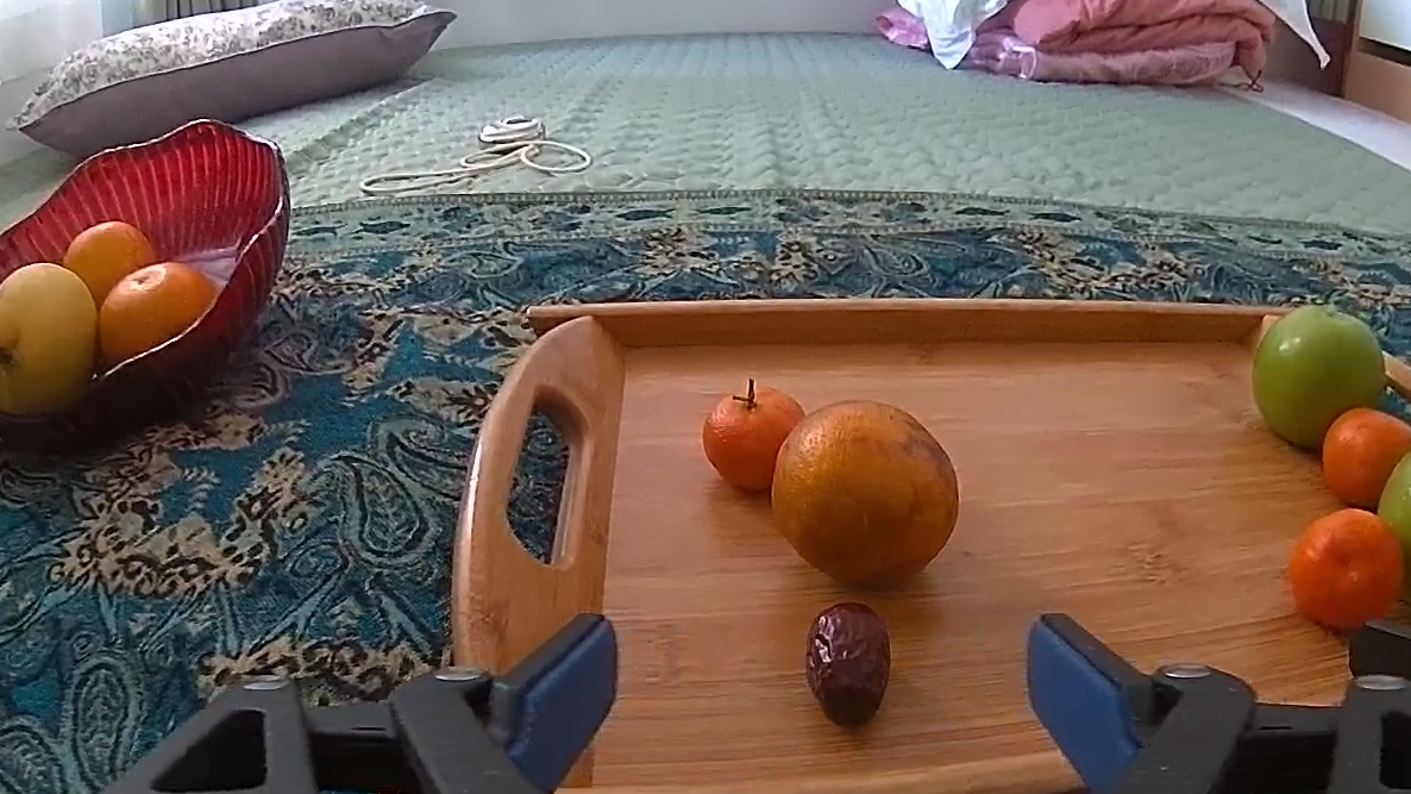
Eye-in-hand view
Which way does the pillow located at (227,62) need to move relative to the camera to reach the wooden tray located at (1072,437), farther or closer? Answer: closer
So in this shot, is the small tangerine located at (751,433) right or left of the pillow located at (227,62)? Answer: right
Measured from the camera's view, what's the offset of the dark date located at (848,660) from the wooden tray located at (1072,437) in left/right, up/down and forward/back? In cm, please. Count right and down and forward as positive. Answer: -8.8, 4.8, -12.8
